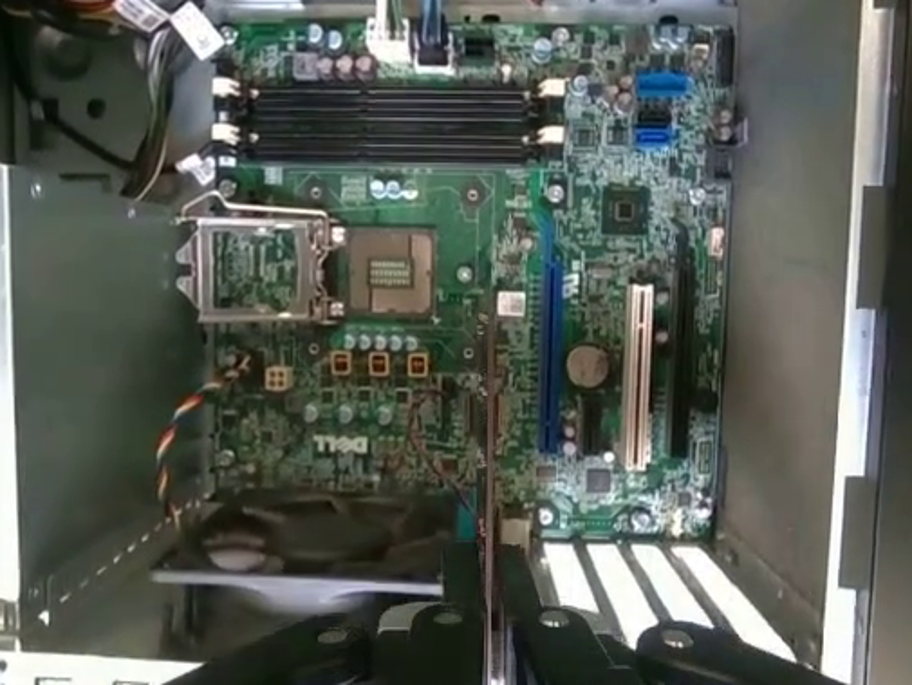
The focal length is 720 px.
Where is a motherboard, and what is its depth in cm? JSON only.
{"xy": [459, 257], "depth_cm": 34.3}
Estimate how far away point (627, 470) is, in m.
0.35
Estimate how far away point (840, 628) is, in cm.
19.2
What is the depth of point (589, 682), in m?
0.09
